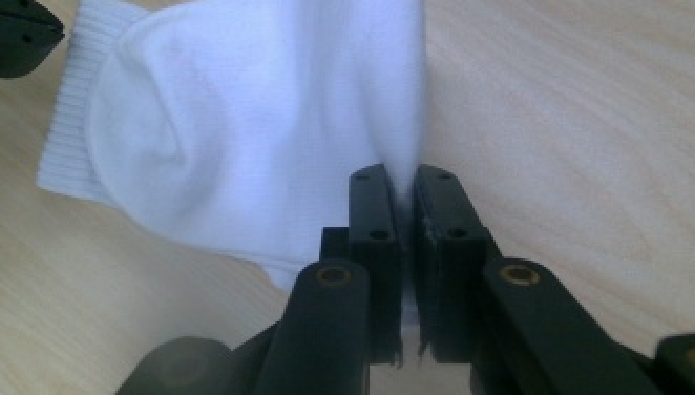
Operator: Say which is more distant from the camera: the point at (675,28) or the point at (17,219).
Robot: The point at (17,219)
Operator: Let me check the distance from the point at (658,185) to the point at (17,219).
Robot: 239 mm
Operator: Find the distance between the point at (496,370) and the camera.
Robot: 70 mm
